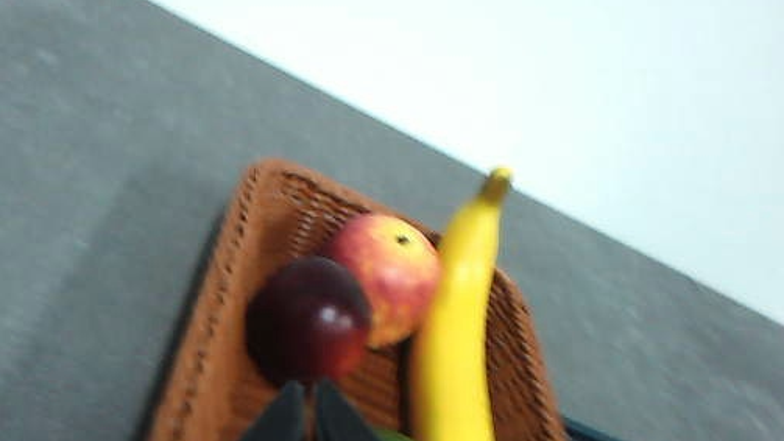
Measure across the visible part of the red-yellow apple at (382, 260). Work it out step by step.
True size: about 7.0 cm
Edges: (359, 215), (417, 325)
Size in the image = sqrt((417 - 359)^2 + (325 - 215)^2) = 124 px
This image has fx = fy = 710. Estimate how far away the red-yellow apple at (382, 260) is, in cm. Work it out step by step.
Depth = focal length * true size / size in the image = 710 * 7.0 / 124 = 40.1 cm
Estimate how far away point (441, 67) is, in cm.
72.0
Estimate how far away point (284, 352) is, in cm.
34.2
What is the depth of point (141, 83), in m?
0.562
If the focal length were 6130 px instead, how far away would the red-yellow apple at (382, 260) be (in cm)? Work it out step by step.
Depth = focal length * true size / size in the image = 6130 * 7.0 / 124 = 346.0 cm
